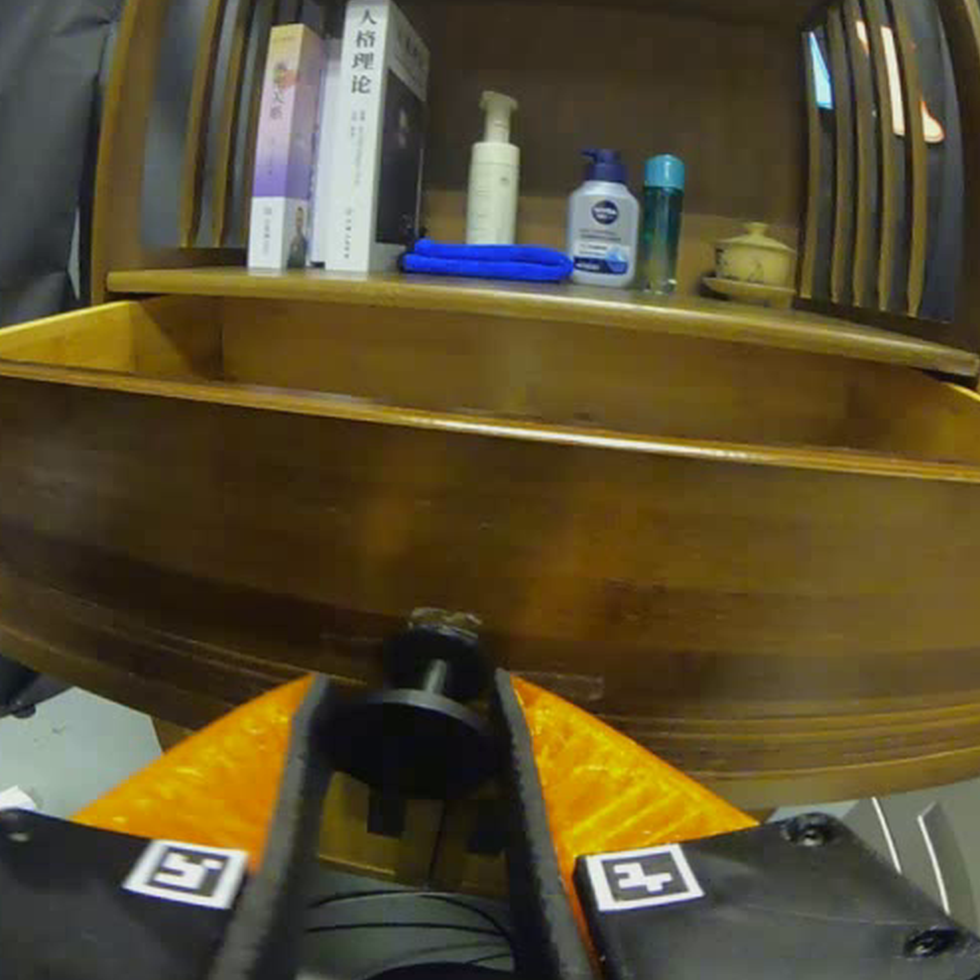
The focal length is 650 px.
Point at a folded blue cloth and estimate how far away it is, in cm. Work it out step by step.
Location: (489, 260)
Edge pixels: (401, 257), (574, 266)
Size in pixels = √((574 − 401)² + (266 − 257)²) = 173 px
Actual size ≈ 13.8 cm
Distance from the camera = focal length × actual size ÷ size in pixels = 650 × 13.8 ÷ 173 = 51.8 cm
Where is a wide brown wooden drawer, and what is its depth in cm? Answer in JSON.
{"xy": [514, 522], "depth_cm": 14.4}
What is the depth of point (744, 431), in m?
0.43
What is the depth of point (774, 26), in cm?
50.1
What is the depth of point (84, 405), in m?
0.16
